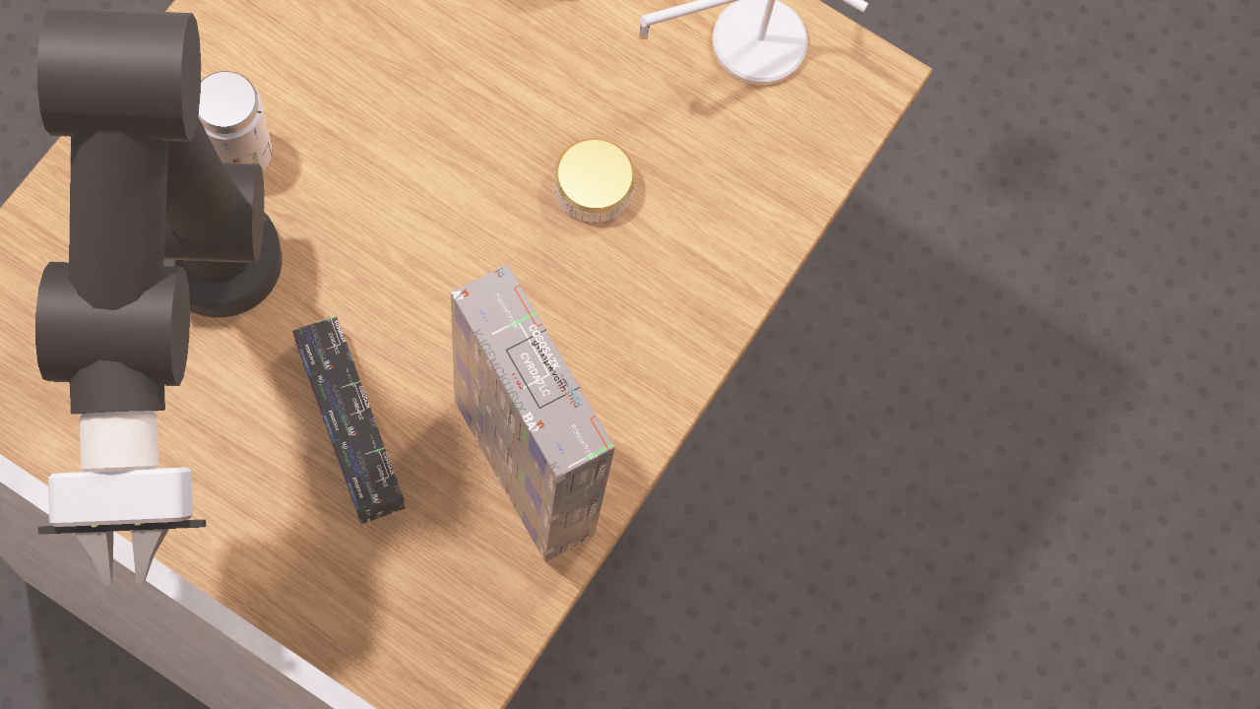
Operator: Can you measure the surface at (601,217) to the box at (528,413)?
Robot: About 1.4 feet.
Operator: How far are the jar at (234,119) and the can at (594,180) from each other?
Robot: About 1.2 feet.
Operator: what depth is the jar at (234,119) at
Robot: About 6.5 feet.
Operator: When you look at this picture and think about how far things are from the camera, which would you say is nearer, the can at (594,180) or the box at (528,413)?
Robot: The box.
